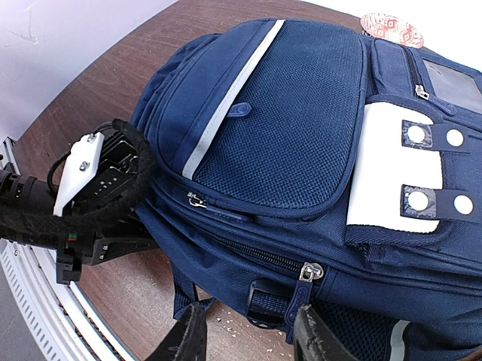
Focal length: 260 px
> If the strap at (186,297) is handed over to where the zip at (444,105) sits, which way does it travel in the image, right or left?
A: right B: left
A
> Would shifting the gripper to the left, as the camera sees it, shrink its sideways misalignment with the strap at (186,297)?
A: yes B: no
A
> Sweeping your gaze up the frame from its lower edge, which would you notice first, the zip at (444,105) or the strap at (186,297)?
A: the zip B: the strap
B
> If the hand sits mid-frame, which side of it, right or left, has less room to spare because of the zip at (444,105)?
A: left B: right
B
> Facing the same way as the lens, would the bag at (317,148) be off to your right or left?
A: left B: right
B
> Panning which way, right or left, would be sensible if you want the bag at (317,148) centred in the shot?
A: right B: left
A
